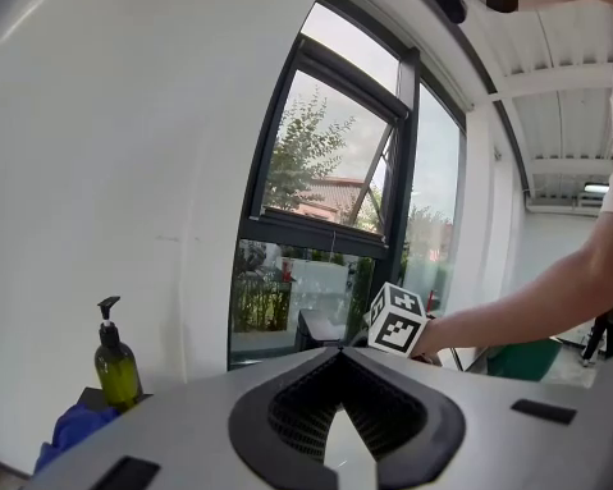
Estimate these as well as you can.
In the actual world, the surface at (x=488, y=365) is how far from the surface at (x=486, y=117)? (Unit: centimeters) Roughly 239.3 centimeters in a straight line.
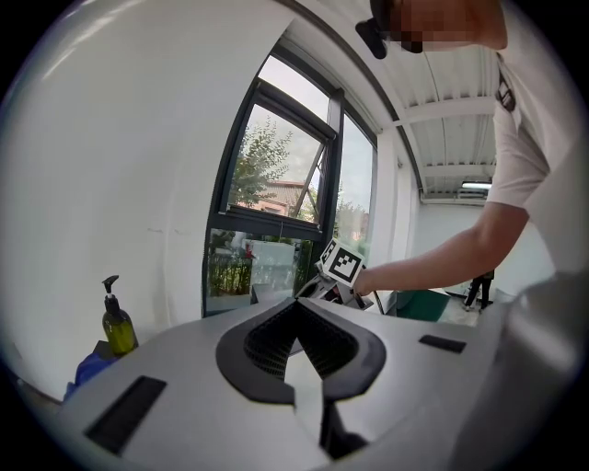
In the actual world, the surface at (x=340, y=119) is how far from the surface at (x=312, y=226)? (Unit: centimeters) Roughly 99.4 centimeters in a straight line.
